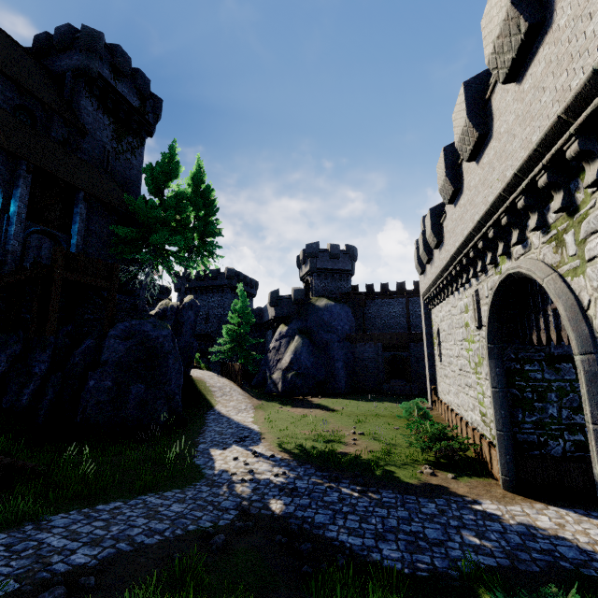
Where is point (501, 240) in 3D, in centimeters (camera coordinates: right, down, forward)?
(597, -172, 882)

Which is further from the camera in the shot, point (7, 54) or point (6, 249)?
point (7, 54)

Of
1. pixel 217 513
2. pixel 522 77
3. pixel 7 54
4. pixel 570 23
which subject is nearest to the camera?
pixel 570 23

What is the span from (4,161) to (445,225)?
21414 millimetres

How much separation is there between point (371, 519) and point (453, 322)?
11.0m

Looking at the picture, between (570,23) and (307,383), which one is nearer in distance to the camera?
(570,23)

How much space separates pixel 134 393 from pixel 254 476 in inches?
345

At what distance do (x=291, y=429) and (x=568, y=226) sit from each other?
15.2 meters

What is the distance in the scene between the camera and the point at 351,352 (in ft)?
102

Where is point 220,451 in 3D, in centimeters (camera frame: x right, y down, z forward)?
(-348, 681, 1333)

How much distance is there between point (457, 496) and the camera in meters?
9.11

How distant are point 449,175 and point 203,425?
712 inches

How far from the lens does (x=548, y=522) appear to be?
25.3ft

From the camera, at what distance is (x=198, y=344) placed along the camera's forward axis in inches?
1865

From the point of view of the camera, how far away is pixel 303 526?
302 inches

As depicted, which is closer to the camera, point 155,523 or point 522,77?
point 522,77

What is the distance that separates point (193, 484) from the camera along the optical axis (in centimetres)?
1005

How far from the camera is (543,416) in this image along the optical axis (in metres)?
9.59

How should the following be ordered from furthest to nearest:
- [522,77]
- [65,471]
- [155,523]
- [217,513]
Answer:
[65,471]
[217,513]
[155,523]
[522,77]

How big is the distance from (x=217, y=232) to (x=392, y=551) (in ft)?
79.0

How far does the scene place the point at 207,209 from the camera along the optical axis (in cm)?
2641

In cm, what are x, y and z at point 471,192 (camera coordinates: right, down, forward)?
(584, -359, 1012)

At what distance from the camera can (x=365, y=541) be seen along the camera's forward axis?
23.1 feet
